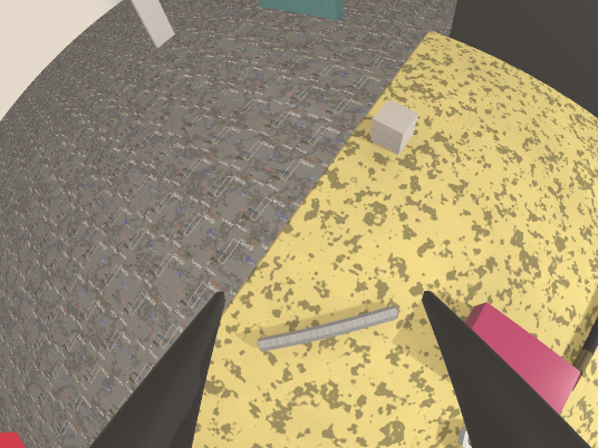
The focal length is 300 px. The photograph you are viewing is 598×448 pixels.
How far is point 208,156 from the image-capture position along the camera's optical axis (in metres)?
1.322

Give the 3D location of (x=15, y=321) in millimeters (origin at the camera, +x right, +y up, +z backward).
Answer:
(-1710, -601, -1143)

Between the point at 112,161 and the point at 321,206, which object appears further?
the point at 112,161

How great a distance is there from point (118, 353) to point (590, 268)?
1408 mm

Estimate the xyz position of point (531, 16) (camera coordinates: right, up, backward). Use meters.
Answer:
(0.374, 0.334, -0.289)

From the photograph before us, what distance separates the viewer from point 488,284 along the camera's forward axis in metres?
0.155

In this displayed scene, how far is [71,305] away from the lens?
3.708 ft

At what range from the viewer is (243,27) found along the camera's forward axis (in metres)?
1.765

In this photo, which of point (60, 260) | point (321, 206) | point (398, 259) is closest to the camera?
point (398, 259)

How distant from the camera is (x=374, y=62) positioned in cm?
142.9

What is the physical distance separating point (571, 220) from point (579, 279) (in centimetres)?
4.6

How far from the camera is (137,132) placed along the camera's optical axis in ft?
4.881

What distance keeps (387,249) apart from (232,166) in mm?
1187

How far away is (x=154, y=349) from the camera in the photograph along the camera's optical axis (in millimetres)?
1010

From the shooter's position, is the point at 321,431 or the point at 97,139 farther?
the point at 97,139

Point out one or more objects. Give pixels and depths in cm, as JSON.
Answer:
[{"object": "block", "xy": [526, 354], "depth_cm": 12.0}]

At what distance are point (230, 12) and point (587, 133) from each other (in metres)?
2.488

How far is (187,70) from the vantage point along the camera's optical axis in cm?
164.2
